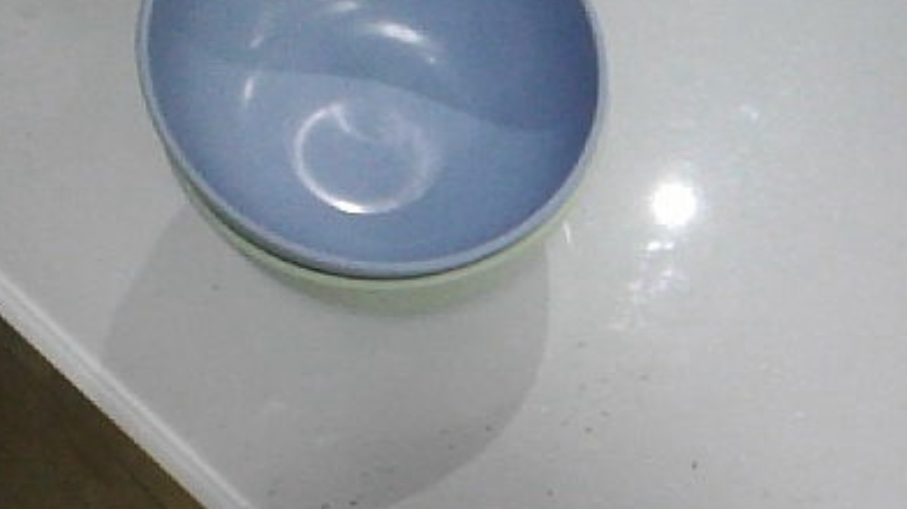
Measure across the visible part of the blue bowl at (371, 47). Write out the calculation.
Real span: about 12.8 cm
Edge pixels: (142, 69), (600, 69)
Span in pixels = 600 - 142 = 458 px
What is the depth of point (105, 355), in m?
0.363
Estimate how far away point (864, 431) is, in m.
0.351
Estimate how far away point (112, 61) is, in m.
0.413
